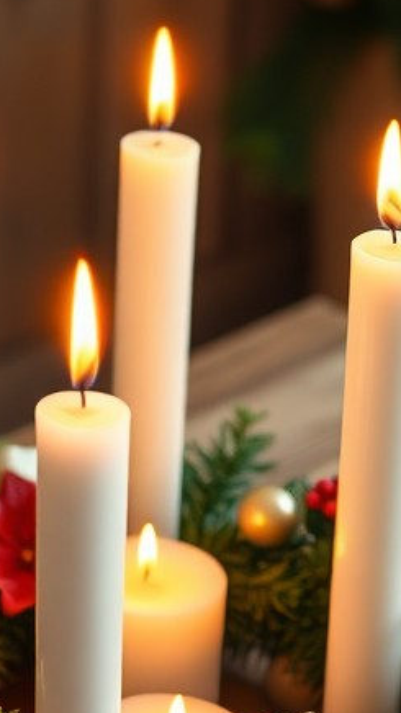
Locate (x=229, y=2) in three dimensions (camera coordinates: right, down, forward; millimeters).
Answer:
(35, -436, 2366)

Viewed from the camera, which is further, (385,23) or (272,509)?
(385,23)

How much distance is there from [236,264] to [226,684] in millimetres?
1563

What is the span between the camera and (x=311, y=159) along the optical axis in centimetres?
223

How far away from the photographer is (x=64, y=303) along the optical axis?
91.5 inches

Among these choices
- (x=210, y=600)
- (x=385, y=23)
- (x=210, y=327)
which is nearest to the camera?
(x=210, y=600)

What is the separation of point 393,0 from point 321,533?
3.48ft

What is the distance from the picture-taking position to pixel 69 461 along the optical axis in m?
0.69

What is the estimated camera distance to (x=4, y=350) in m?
2.30

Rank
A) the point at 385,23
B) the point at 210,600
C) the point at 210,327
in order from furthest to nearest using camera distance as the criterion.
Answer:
the point at 210,327 > the point at 385,23 > the point at 210,600

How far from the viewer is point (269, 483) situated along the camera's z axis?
3.89 ft

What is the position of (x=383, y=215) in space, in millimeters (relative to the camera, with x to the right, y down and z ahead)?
(77, -59, 803)

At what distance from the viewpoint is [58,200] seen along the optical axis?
2302 millimetres

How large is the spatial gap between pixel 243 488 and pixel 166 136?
241 millimetres

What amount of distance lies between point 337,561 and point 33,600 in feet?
0.53

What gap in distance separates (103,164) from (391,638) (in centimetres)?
155

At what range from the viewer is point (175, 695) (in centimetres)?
83

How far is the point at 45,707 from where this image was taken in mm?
745

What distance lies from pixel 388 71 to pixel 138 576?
133 cm

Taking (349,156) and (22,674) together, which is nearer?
(22,674)

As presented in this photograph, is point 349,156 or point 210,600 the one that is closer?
point 210,600

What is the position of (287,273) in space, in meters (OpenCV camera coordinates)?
(0.12, -0.11, 2.60)

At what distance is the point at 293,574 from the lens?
0.97m
